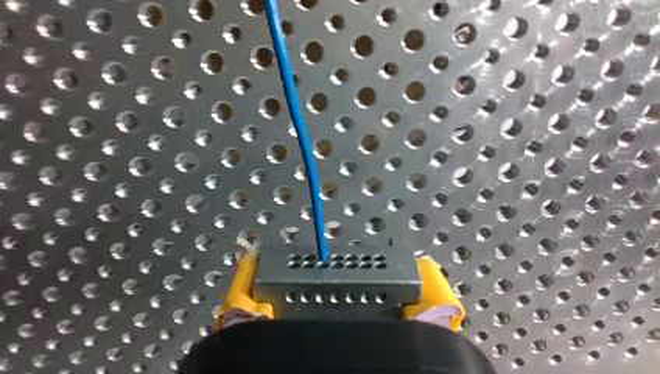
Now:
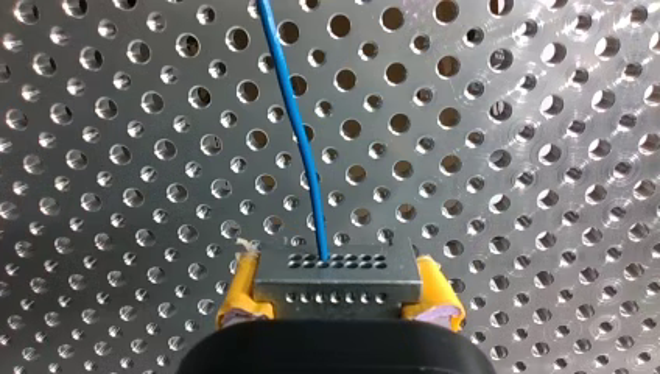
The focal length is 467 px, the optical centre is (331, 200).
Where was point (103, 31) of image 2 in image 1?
out of view
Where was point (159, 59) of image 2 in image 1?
out of view
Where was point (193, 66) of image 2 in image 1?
out of view
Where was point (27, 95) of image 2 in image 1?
out of view
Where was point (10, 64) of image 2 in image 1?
out of view
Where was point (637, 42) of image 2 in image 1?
out of view
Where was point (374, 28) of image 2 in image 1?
out of view
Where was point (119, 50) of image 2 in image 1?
out of view
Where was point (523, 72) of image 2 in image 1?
out of view
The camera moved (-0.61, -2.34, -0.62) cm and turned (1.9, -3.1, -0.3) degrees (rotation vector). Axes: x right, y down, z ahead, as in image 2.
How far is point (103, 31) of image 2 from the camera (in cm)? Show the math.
In image 1: out of view, so can't triangulate
Depth ≈ 18.5 cm
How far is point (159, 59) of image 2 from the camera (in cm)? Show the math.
In image 1: out of view, so can't triangulate
Depth ≈ 18.8 cm
